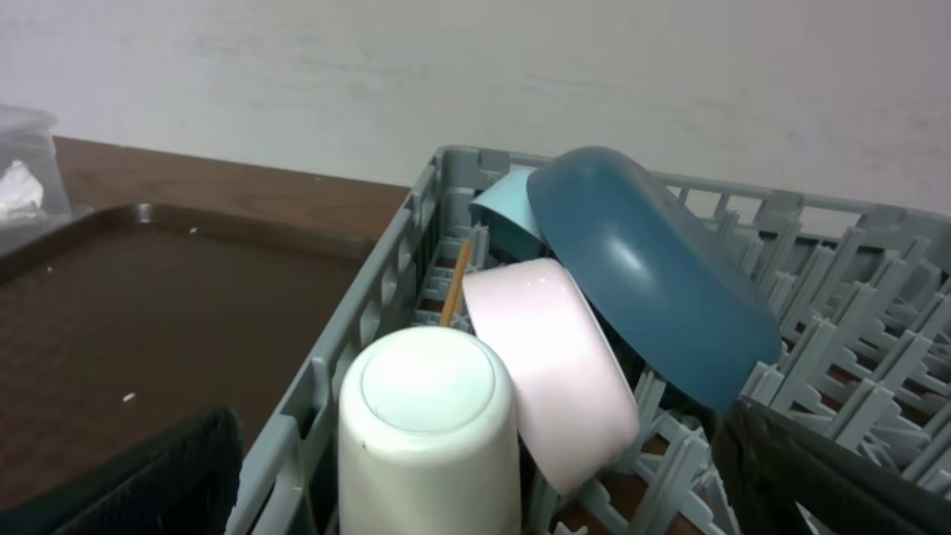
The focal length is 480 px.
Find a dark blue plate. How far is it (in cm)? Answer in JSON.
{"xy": [664, 284], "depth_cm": 23.9}
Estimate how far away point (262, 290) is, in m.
0.403
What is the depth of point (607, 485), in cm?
27.1
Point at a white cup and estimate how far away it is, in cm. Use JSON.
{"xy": [427, 470], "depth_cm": 14.3}
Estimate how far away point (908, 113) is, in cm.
51.5
